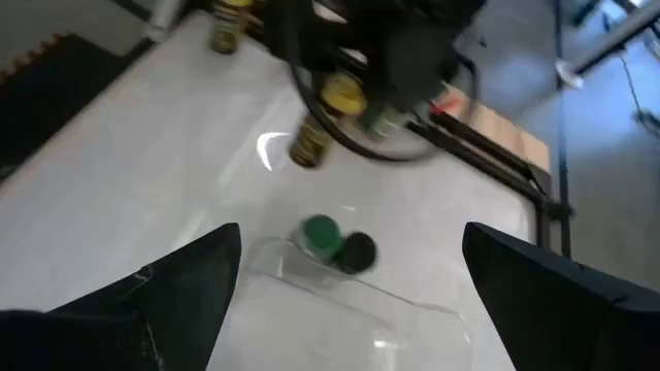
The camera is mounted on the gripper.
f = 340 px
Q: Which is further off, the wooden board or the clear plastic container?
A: the wooden board
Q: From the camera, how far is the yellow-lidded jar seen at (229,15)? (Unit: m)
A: 0.474 metres
